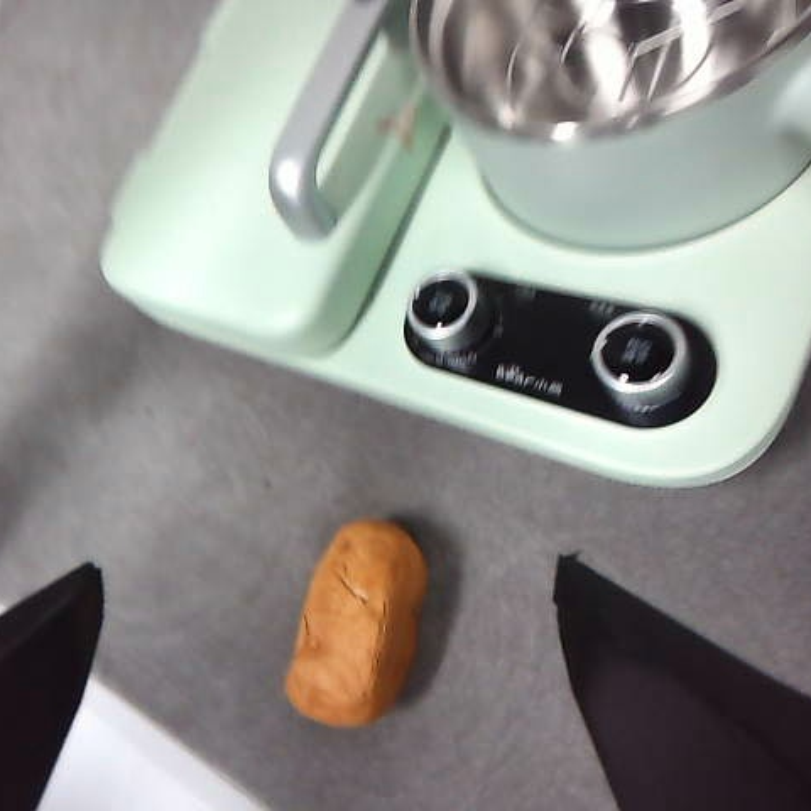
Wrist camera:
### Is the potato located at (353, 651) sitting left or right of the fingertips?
right

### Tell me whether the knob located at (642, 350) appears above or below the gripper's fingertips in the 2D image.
above

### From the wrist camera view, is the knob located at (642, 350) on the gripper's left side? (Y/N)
N

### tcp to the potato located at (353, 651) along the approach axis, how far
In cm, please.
16.5

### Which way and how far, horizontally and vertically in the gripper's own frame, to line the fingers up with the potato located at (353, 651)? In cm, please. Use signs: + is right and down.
1.1, 14.8

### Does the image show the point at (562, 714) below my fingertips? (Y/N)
Y

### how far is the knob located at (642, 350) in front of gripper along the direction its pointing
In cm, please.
17.0

